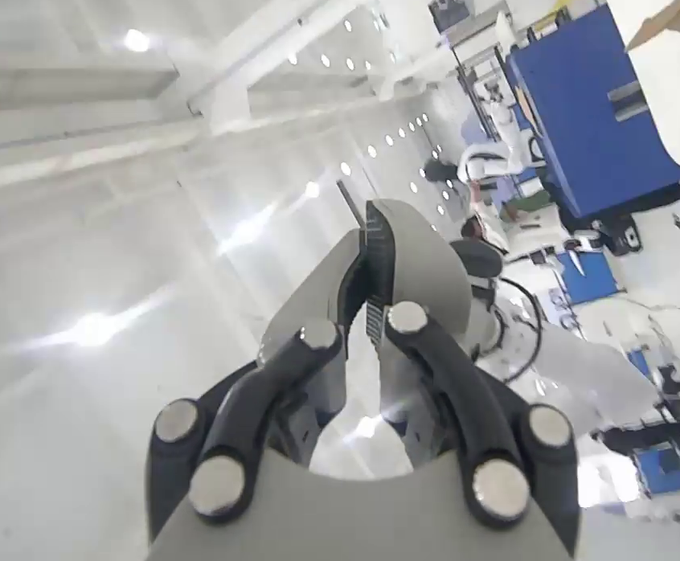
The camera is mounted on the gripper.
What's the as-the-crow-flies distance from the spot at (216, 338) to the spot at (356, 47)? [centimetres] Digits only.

538.0

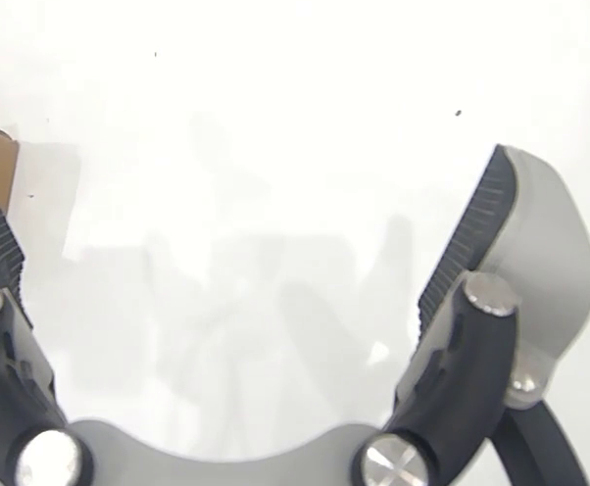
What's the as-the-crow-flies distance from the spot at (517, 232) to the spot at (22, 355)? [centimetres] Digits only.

8.5

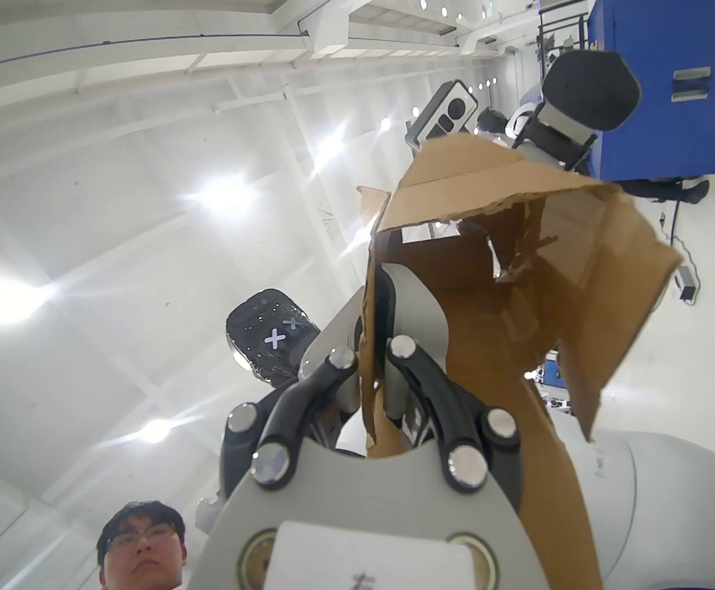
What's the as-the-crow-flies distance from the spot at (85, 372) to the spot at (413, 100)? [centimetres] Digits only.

700.5

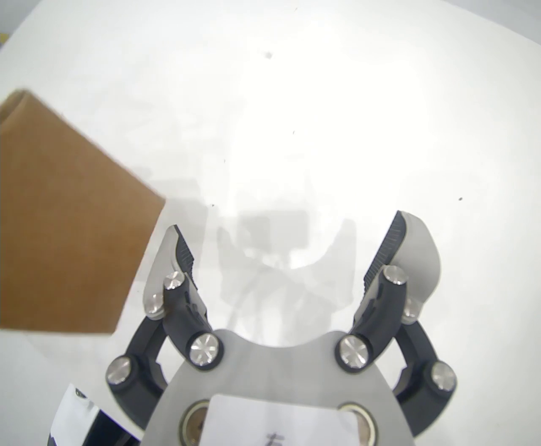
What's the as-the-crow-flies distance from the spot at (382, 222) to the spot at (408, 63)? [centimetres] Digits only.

18.5

